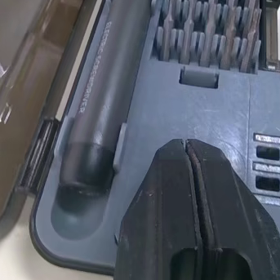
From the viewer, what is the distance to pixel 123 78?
0.108 m

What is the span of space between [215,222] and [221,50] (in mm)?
78

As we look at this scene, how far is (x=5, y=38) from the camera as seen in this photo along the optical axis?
14.7 cm

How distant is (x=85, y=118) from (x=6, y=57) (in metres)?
0.066

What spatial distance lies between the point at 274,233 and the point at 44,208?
2.61 inches

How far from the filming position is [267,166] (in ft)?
0.335

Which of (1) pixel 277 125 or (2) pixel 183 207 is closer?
(2) pixel 183 207

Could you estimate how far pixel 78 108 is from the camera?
10.6 centimetres

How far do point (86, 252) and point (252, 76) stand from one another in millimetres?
83

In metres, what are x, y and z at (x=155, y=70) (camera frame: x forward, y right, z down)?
(0.117, 0.006, -0.025)

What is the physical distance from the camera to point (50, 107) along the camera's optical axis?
0.417 feet

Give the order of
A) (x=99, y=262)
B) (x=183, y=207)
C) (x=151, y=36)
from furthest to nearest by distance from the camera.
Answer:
(x=151, y=36) > (x=99, y=262) > (x=183, y=207)

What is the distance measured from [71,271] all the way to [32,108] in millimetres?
63

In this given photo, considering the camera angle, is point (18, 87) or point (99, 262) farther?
point (18, 87)

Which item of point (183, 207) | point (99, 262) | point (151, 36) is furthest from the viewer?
point (151, 36)

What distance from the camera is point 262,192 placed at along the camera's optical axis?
9.9 centimetres

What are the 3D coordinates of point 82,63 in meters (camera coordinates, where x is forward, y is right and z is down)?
(0.118, -0.021, -0.028)

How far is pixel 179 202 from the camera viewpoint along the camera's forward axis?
0.216ft

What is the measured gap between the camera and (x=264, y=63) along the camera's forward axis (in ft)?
0.391

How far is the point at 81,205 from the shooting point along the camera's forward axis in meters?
0.099

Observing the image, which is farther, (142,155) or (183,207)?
(142,155)

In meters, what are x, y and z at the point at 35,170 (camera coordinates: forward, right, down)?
(0.112, -0.035, 0.010)
